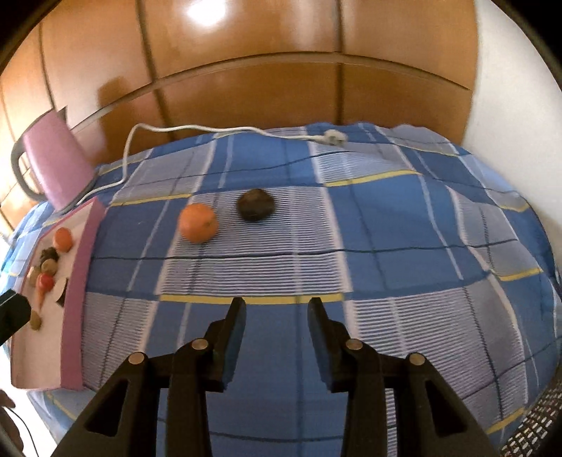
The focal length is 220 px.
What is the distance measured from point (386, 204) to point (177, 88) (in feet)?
1.49

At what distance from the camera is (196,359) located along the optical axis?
0.07 meters

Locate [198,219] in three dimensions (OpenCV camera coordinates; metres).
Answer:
(-0.075, -0.025, 0.196)

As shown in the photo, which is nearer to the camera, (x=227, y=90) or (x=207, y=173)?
(x=207, y=173)

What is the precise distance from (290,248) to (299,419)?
0.480ft

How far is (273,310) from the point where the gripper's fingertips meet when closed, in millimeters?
37

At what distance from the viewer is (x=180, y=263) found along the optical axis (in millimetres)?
202

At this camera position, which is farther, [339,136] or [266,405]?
[339,136]

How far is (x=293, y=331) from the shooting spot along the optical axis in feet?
0.49

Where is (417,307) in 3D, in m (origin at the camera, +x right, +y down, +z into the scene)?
(0.119, 0.052, 0.149)

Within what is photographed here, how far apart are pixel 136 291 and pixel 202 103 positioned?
1.289 feet

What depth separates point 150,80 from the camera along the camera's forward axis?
30.2 centimetres

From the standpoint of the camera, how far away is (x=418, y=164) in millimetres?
290

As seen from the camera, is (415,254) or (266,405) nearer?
(266,405)

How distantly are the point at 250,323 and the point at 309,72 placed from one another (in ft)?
1.45

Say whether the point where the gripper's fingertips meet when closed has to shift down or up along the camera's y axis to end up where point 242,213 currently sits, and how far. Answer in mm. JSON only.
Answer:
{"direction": "up", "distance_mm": 70}

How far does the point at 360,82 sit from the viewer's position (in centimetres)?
32.6

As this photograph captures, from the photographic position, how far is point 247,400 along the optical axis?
0.387ft

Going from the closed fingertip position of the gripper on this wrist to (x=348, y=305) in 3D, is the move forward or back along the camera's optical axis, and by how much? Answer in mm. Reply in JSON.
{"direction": "forward", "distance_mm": 30}

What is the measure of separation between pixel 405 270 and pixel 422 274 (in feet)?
0.06

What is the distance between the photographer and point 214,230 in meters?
0.21

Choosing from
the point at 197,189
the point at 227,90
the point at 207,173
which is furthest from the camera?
the point at 227,90

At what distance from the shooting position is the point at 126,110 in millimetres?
346

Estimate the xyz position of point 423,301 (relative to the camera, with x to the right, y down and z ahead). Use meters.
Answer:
(0.127, 0.048, 0.151)

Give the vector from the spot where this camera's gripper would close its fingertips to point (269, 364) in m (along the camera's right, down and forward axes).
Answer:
(-0.006, 0.047, 0.006)

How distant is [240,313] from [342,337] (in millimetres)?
49

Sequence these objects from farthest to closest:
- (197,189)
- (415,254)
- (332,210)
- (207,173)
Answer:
(207,173)
(197,189)
(332,210)
(415,254)
